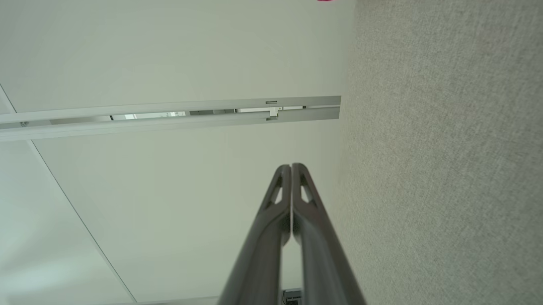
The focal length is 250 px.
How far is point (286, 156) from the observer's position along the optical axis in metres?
0.865

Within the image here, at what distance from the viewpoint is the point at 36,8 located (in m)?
0.620

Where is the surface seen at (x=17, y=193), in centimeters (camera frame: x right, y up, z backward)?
(-94.3, -15.2, -91.9)

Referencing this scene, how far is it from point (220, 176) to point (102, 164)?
0.399 m

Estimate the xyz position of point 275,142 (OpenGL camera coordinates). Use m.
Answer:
(0.013, 0.032, -0.838)

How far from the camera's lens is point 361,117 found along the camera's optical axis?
1.046 feet

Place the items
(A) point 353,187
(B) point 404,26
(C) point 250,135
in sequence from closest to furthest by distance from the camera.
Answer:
(B) point 404,26 → (A) point 353,187 → (C) point 250,135

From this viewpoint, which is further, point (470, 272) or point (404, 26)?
point (404, 26)

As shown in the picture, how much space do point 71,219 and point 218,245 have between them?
23.13 inches

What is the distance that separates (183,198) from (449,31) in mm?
947

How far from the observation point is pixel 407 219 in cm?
21.9

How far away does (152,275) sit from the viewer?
3.896 feet

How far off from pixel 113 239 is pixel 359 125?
45.00 inches

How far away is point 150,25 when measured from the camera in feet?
2.137

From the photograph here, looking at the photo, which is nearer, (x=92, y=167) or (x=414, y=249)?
(x=414, y=249)

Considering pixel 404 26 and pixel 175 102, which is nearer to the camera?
pixel 404 26

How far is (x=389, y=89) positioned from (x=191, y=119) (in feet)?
2.161

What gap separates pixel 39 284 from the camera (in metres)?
1.194

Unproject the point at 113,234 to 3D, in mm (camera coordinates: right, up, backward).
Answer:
(-652, -340, -1042)

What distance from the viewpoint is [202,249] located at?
1.105 m

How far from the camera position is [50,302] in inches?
51.06

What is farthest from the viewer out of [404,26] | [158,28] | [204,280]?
[204,280]

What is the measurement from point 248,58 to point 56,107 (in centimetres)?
60.5
